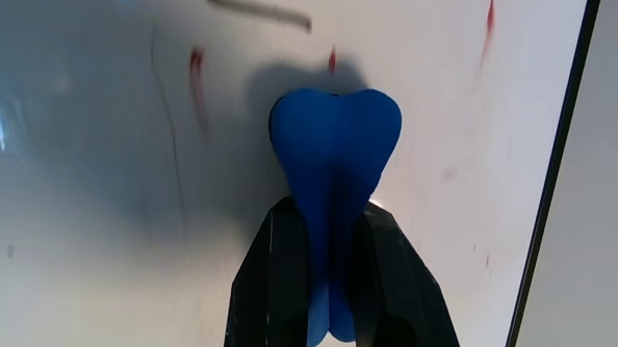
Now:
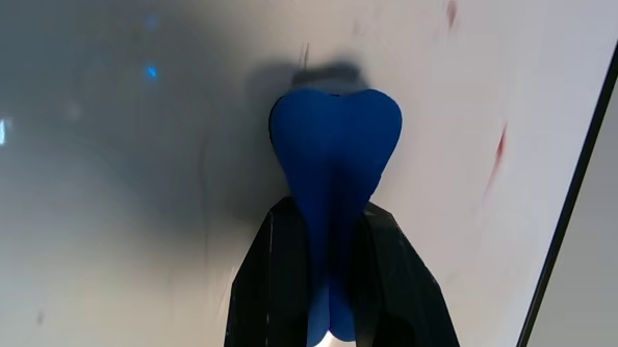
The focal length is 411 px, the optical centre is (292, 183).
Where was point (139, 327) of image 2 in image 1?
[127, 255]
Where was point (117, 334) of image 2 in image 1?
[105, 263]
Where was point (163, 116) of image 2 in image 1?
[116, 33]
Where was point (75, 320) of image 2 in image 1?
[62, 252]
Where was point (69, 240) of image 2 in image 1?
[42, 171]
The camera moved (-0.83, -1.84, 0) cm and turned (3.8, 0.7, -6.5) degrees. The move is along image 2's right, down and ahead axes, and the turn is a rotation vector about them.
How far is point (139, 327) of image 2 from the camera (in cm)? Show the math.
Match in image 1: (127, 255)
Lens distortion: small
Without the rotation = (127, 255) rotated by (-3.8, -0.7, 6.5) degrees = (110, 264)
Disparity in y = 264 − 327 = -63 px
Pixels from centre = 264 − 183 = 81 px
Depth = (focal length × move down − pixels from centre × move ahead) ÷ disparity = (411 × (-1.84) − 81 × 0) ÷ (-63) = (-756.24 − 0) ÷ (-63) = -756.24 ÷ (-63) = 12.0 cm
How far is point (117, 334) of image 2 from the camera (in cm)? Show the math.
Match in image 1: (105, 263)
Lens distortion: small
Without the rotation = (105, 263) rotated by (-3.8, -0.7, 6.5) degrees = (87, 270)
Disparity in y = 270 − 334 = -64 px
Pixels from centre = 270 − 183 = 87 px
Depth = (focal length × move down − pixels from centre × move ahead) ÷ disparity = (411 × (-1.84) − 87 × 0) ÷ (-64) = (-756.24 − 0) ÷ (-64) = -756.24 ÷ (-64) = 11.8 cm
